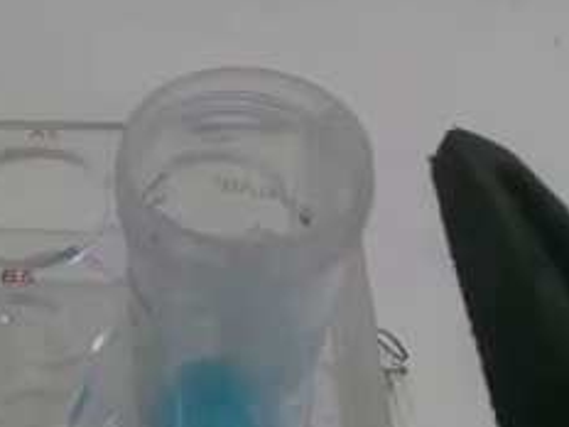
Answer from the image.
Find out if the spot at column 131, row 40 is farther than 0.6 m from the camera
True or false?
False

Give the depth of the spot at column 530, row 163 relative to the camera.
Approximately 0.280 m

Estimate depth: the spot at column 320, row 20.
Approximately 0.316 m

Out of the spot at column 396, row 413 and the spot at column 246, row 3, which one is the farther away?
The spot at column 246, row 3

